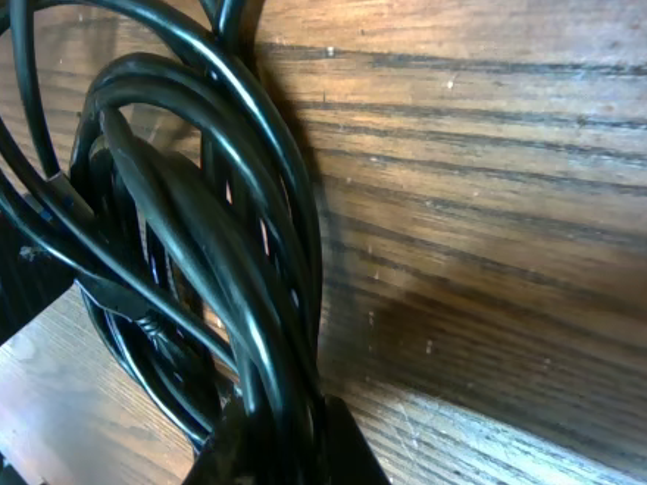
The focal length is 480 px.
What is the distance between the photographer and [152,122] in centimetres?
11.8

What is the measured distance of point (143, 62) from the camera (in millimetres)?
92

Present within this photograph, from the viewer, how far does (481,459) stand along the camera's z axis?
0.307 ft

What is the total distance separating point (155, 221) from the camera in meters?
0.081

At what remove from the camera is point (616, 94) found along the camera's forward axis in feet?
0.193

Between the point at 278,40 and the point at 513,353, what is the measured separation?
68mm

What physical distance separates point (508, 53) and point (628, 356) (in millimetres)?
46

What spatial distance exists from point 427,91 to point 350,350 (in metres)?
0.057

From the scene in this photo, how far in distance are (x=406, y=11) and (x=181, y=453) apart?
182 mm

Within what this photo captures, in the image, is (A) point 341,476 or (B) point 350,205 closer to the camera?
(A) point 341,476

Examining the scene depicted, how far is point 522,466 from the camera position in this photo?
8.8 centimetres

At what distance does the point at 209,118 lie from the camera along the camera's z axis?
0.086 meters

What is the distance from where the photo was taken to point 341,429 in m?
0.076

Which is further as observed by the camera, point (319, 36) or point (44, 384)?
point (44, 384)

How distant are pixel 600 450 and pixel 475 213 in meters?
0.043

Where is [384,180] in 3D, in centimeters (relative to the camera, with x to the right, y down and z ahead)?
(1.0, -1.1, 8.3)

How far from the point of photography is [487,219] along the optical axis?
7.5 cm

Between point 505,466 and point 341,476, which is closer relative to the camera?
point 341,476

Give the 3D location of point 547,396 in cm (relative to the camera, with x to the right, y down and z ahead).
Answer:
(3.7, 2.5, 8.0)

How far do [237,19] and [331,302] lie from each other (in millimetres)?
59

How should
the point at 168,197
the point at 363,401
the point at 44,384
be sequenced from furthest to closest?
the point at 44,384 > the point at 363,401 > the point at 168,197

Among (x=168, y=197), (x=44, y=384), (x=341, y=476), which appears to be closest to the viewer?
(x=341, y=476)

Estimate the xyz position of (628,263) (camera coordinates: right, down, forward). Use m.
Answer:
(0.041, 0.003, 0.065)
